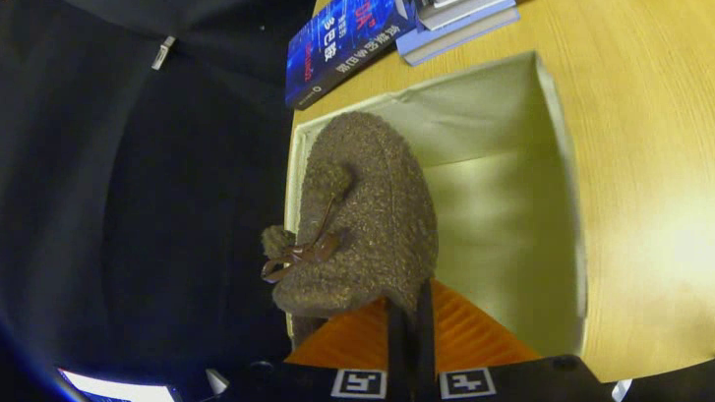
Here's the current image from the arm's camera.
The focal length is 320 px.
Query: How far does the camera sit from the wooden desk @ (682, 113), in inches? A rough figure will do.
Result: Looks like 7 in.
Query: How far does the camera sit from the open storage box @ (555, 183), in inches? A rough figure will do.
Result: Looks like 11 in.
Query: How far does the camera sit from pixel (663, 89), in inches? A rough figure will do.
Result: Looks like 8 in.
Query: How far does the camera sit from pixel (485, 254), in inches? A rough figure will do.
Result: Looks like 12 in.
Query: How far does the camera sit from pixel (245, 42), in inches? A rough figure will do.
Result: Looks like 32 in.
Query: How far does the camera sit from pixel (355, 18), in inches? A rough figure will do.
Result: Looks like 16 in.
